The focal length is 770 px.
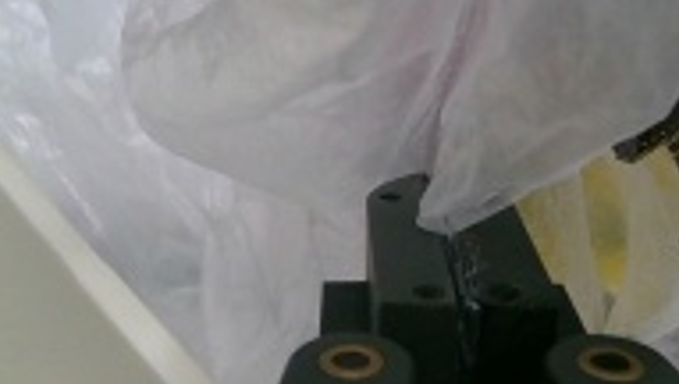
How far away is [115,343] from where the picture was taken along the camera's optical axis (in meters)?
0.10

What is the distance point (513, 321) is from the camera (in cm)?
8.0

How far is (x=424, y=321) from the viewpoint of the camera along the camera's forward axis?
0.08 m

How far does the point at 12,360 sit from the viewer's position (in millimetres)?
139

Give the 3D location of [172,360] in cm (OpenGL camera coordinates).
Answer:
(-2.1, -2.2, -9.8)

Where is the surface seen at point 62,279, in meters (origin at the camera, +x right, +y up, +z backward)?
(-0.039, -0.012, -0.109)

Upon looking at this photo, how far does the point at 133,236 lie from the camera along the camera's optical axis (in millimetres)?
209

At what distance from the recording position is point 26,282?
0.394ft

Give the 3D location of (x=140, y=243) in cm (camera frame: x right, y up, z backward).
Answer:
(-5.3, -1.4, -20.8)

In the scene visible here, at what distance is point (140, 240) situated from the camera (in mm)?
209

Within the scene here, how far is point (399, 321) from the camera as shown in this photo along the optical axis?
0.08 meters

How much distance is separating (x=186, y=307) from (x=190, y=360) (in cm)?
10.1

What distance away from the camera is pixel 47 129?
0.23m
